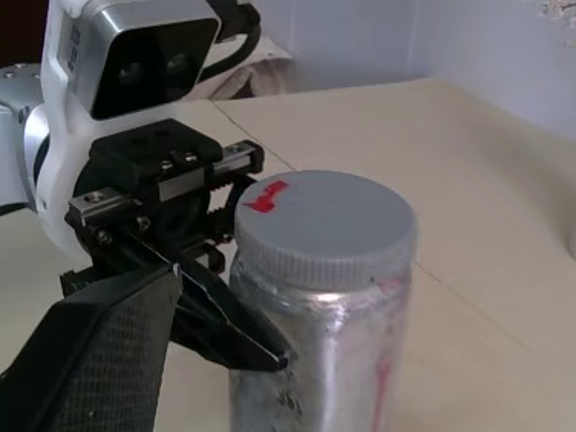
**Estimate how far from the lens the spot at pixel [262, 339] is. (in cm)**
17.9 cm, roughly.

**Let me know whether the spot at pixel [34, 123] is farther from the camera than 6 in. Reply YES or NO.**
YES

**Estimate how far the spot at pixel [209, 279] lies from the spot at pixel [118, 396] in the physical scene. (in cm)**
That's roughly 11.8 cm.

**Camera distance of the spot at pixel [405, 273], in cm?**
About 19.1 cm.

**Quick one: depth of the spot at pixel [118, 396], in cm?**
About 7.7 cm.

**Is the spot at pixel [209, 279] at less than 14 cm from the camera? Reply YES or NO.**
NO

